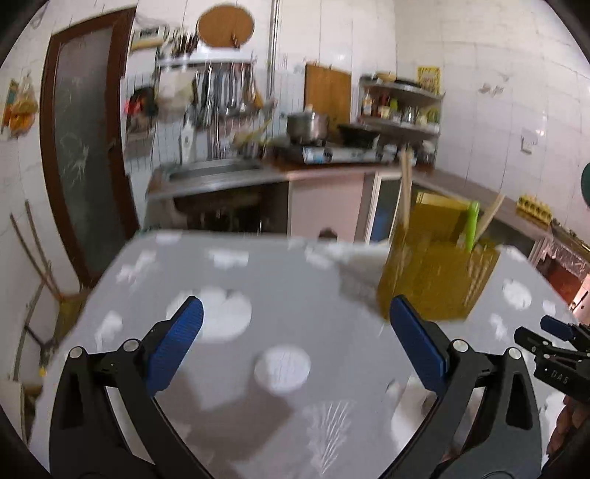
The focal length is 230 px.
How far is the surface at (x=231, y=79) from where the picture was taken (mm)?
Somewhere near 1092 mm.
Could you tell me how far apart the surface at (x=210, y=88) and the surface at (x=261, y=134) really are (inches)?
My estimate is 18.2 in.
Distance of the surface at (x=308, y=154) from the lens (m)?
1.063 m from the camera.
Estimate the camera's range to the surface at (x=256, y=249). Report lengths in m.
Around 0.424 m.
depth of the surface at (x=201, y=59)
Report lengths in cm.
90.9 cm or so.
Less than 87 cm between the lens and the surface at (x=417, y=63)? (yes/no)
No
